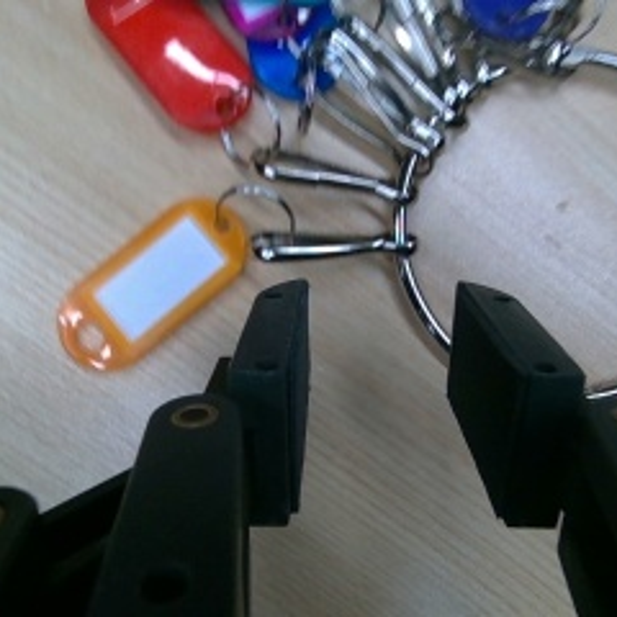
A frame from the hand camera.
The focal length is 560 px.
**Question:** I'm wondering whether the white label at pixel <178, 263> is less wide than 3 cm. Reply YES or NO.
**Answer:** YES

**Question:** how far is it the white label at pixel <178, 263> to the blue tag at pixel <273, 55>
Use cm.
**Answer:** about 5.2 cm

**Question:** what length is the white label at pixel <178, 263>
Use cm.
**Answer:** about 2.7 cm

